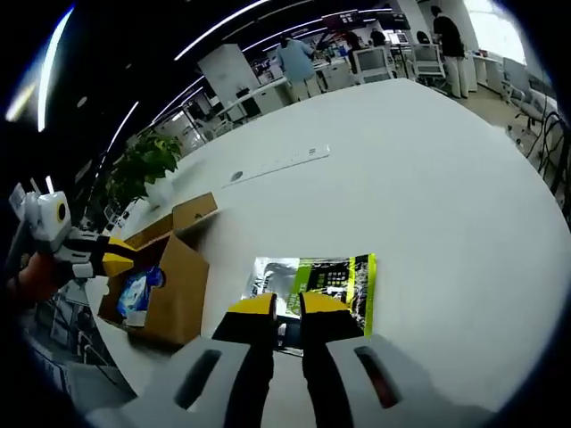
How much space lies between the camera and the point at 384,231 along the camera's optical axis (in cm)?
20.6

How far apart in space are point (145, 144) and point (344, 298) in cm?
79.4

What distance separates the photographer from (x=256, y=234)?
30.0 cm

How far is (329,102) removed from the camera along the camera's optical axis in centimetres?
62.8

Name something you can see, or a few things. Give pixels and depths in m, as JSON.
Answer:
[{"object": "green packet", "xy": [326, 276], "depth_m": 0.198}]

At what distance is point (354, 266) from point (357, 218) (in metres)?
0.070

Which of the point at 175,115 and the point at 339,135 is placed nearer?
the point at 339,135

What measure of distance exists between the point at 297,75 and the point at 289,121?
200.3cm

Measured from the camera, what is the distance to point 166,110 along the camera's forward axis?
444.6 centimetres

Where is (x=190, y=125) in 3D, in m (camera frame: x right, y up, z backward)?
(-2.993, 2.670, -4.878)

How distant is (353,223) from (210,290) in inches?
9.20

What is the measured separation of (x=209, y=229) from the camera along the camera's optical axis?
371mm

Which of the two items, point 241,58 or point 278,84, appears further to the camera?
point 241,58

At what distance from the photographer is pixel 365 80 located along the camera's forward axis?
1728mm

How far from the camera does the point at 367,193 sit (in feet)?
0.847

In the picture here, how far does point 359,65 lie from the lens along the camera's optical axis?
1588mm

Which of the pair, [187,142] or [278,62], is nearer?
[278,62]

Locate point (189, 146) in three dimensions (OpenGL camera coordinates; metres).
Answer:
(-2.898, 1.921, -4.863)
